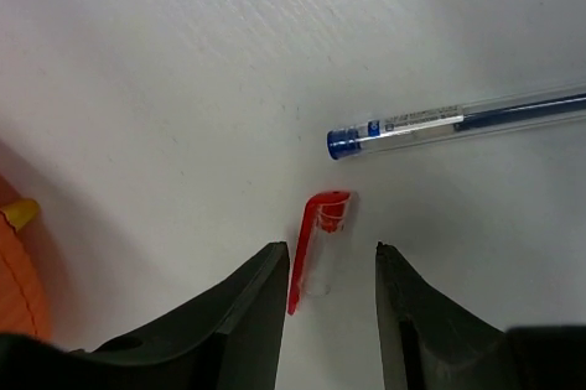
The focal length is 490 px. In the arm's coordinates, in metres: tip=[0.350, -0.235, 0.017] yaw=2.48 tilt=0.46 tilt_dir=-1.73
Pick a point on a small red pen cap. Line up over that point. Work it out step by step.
Small red pen cap: at (316, 244)
Where the gripper would land: (334, 243)
Gap right in the image: about -0.005 m
Gap up in the image: about -0.001 m
Image right, in the arm's axes = (cos(yaw), sin(yaw)) = (cos(2.48), sin(2.48)) = (-0.789, 0.614)
Image up, in the arm's axes = (-sin(yaw), cos(yaw)) = (-0.614, -0.789)
Move = gap right * image right + gap up * image up = -0.005 * (-0.789, 0.614) + (-0.001) * (-0.614, -0.789) = (0.005, -0.002) m
Target = tip + move = (0.350, -0.235) + (0.005, -0.002) = (0.355, -0.237) m
Length of the move = sqrt(0.005^2 + (-0.002)^2) = 0.005 m
Lined up before moving (within 0.02 m)? 0.005 < 0.02, so yes
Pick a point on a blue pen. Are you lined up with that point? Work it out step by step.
Blue pen: at (532, 107)
Where the gripper would land: (334, 243)
Gap right in the image: about 0.054 m
Gap up in the image: about 0.047 m
Image right, in the arm's axes = (cos(yaw), sin(yaw)) = (cos(2.48), sin(2.48)) = (-0.789, 0.614)
Image up, in the arm's axes = (-sin(yaw), cos(yaw)) = (-0.614, -0.789)
Move = gap right * image right + gap up * image up = 0.054 * (-0.789, 0.614) + 0.047 * (-0.614, -0.789) = (-0.071, -0.004) m
Target = tip + move = (0.350, -0.235) + (-0.071, -0.004) = (0.279, -0.239) m
Length of the move = sqrt((-0.071)^2 + (-0.004)^2) = 0.071 m
Lined up (within 0.02 m)? 0.071 >= 0.02, so no
